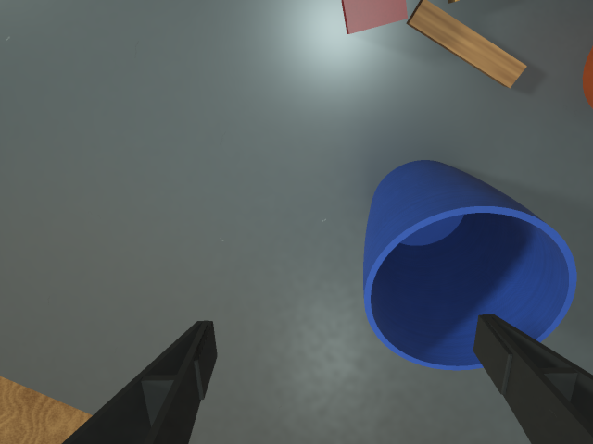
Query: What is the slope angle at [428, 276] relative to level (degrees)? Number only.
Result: 81
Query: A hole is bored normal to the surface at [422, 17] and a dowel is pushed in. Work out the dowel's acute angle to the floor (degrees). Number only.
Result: 90
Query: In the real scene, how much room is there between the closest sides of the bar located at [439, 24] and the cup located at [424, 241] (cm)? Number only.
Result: 5.0
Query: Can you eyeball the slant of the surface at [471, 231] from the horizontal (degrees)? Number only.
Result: 80
